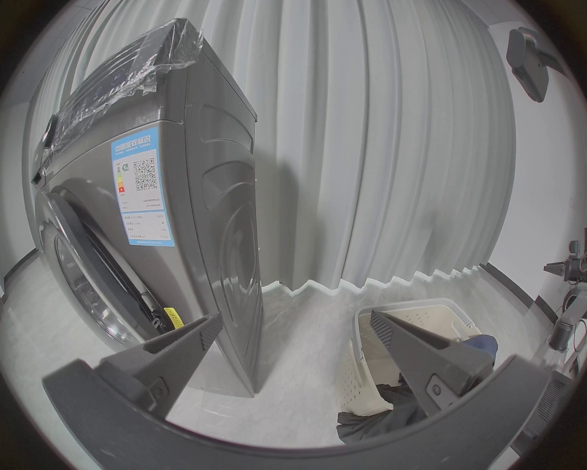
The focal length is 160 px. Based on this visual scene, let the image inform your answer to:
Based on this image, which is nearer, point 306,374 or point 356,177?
point 306,374

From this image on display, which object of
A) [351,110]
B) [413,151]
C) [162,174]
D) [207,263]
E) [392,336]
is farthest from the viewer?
[413,151]

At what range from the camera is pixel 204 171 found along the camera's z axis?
0.545 feet

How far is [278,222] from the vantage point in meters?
0.756

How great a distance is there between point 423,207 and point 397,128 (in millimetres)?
481

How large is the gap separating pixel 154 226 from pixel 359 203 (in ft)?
2.622

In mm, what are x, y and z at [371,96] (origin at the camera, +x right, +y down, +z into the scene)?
(358, -627, 536)

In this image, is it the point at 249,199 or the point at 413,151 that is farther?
the point at 413,151

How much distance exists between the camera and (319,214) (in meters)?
0.777

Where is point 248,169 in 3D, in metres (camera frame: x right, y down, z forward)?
(-0.114, -0.166, 0.386)

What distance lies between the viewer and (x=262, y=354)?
1.796ft

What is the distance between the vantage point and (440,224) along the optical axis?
821 mm

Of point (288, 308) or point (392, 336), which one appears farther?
point (288, 308)

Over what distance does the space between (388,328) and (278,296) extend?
849 mm

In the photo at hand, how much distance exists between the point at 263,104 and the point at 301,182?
0.363m

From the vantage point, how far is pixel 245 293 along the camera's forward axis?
37.1 centimetres

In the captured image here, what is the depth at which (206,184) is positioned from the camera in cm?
17.3

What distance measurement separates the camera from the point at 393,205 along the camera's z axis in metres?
0.761

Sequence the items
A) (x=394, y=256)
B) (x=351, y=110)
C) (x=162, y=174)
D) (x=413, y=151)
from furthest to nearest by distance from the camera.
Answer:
1. (x=394, y=256)
2. (x=413, y=151)
3. (x=351, y=110)
4. (x=162, y=174)

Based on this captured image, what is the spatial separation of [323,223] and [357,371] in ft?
2.076

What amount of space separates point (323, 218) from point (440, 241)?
87.7 centimetres

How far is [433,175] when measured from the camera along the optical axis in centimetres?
67.5

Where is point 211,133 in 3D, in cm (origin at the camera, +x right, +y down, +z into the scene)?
(-10.4, -12.8, 16.9)
